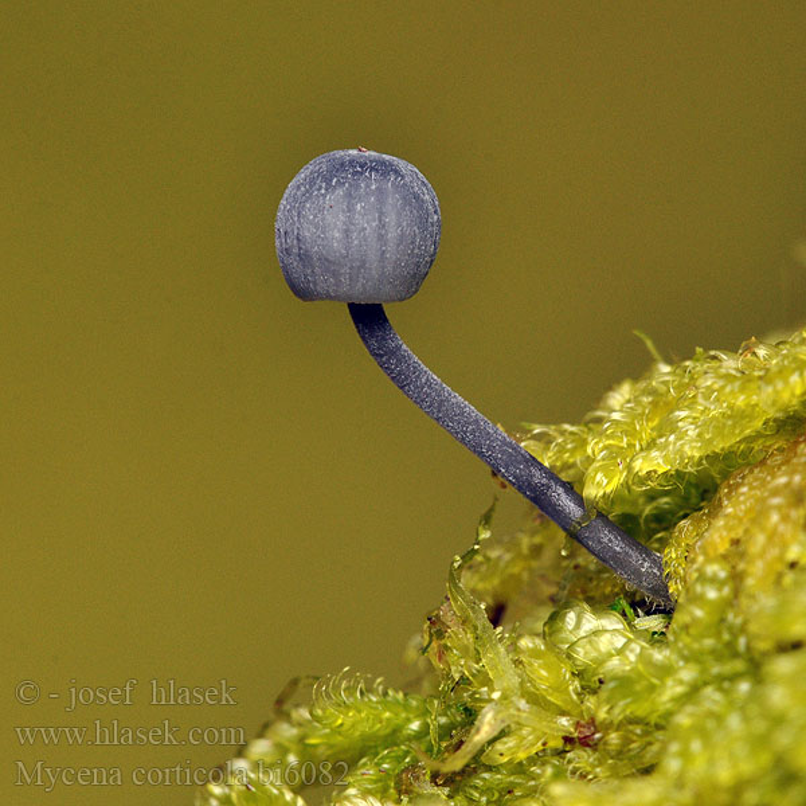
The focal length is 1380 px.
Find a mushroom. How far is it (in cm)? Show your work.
Position in the image: (388, 261)
Edge pixels: (304, 168), (666, 607)
Span in pixels = sqrt((666 - 304)**2 + (607 - 168)**2) = 569 px
Actual span ~ 1.7 cm
Depth = focal length * actual span / span in pixels = 1380 * 1.7 / 569 = 4.1 cm
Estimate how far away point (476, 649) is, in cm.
4.1
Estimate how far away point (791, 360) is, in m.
0.04
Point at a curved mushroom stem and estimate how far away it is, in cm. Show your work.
Position in the image: (509, 456)
Edge pixels: (348, 305), (673, 606)
Span in pixels = sqrt((673 - 348)**2 + (606 - 305)**2) = 443 px
Actual span ~ 1.4 cm
Depth = focal length * actual span / span in pixels = 1380 * 1.4 / 443 = 4.4 cm
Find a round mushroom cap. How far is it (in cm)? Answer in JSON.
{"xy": [357, 229], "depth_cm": 4.0}
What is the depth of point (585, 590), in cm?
4.8
